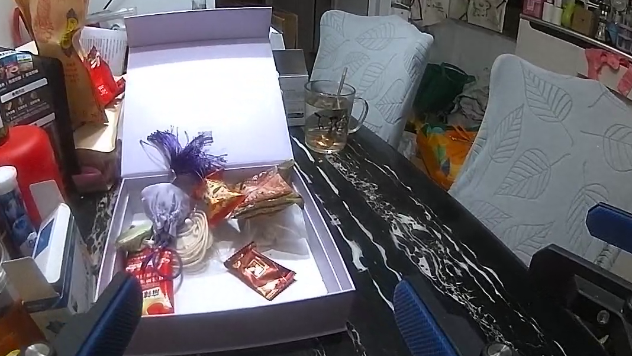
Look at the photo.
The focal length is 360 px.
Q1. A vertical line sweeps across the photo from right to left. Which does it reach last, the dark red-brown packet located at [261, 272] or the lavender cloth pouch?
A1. the lavender cloth pouch

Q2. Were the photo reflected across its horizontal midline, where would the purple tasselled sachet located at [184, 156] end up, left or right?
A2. left

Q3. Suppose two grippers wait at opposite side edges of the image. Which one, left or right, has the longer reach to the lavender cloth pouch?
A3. right

